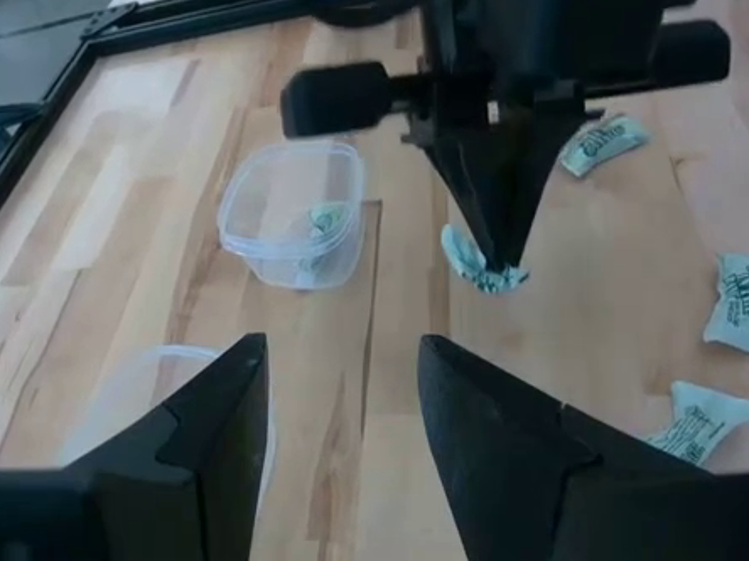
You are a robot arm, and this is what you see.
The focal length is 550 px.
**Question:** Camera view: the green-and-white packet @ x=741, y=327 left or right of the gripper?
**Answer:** Right

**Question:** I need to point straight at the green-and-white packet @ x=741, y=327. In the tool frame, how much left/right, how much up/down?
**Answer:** 19.4 cm to the right / 5.7 cm down

